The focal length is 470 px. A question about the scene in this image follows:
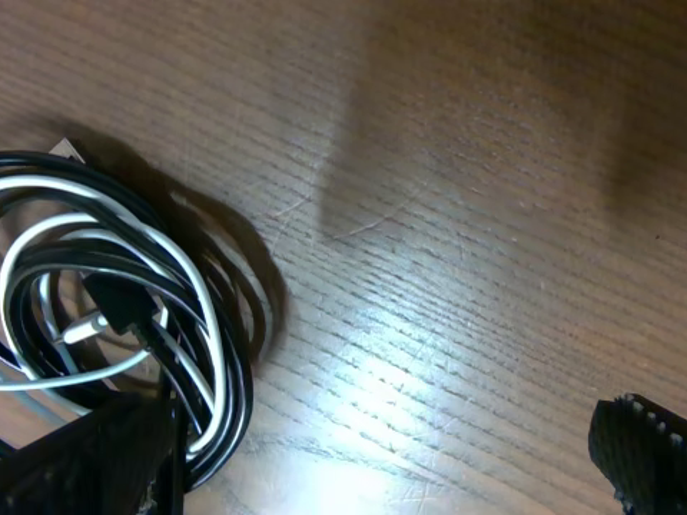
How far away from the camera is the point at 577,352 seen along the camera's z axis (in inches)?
5.59

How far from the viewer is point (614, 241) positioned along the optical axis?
0.128 metres

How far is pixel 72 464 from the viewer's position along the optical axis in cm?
7.3

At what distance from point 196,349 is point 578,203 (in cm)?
12.7

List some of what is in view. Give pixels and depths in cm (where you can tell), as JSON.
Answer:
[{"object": "cables", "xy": [82, 329]}, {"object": "table", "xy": [495, 215], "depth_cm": 13.3}]

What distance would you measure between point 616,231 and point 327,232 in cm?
8.6

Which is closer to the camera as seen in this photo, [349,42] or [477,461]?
[349,42]

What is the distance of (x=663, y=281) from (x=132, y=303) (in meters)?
0.163

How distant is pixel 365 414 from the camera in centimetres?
16.9

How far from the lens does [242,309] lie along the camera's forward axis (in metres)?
0.165

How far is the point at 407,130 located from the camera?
0.430ft

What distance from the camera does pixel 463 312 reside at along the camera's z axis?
0.480 ft

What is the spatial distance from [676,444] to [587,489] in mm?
110

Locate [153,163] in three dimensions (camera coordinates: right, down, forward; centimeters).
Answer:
(-6.0, -3.0, 15.3)

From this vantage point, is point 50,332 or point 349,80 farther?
point 50,332

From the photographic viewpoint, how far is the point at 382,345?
0.157 metres

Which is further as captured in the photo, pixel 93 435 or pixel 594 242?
pixel 594 242

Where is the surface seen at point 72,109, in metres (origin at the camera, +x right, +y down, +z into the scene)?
(-0.085, -0.047, 0.153)
